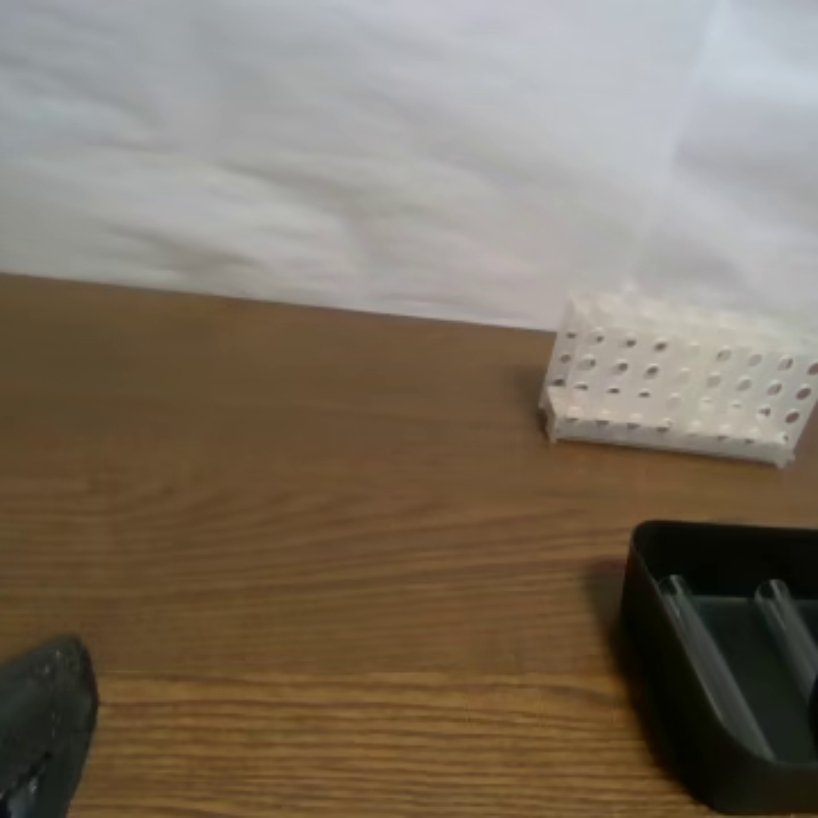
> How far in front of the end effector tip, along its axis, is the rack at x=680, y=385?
about 385 millimeters
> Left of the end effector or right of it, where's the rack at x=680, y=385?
right
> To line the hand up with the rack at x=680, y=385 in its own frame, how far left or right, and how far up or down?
right by 144 millimeters / down by 129 millimeters
